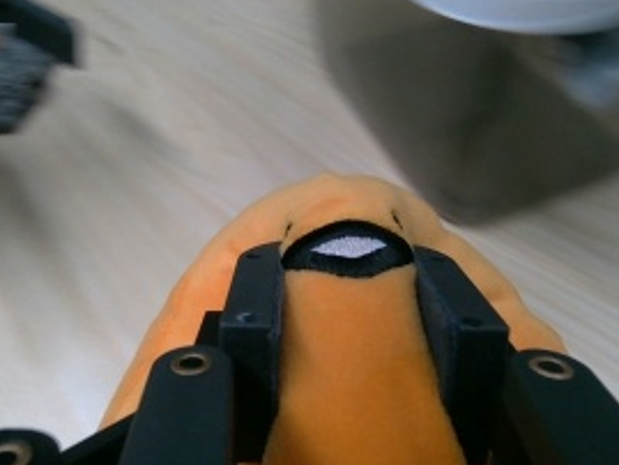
### Need to know the nearer one: the point at (x=272, y=258) or the point at (x=12, y=77).
Of the point at (x=272, y=258) and the point at (x=12, y=77), the lower depth value goes to the point at (x=272, y=258).

### Need to know the nearer one: the point at (x=127, y=95) or the point at (x=376, y=452).
Of the point at (x=127, y=95) and the point at (x=376, y=452), the lower depth value goes to the point at (x=376, y=452).

### Need to know the nearer one: the point at (x=134, y=169) or the point at (x=362, y=339).
Of the point at (x=134, y=169) and the point at (x=362, y=339), the lower depth value goes to the point at (x=362, y=339).

### quick q: the point at (x=288, y=65) under 15 cm from the cam?
No.

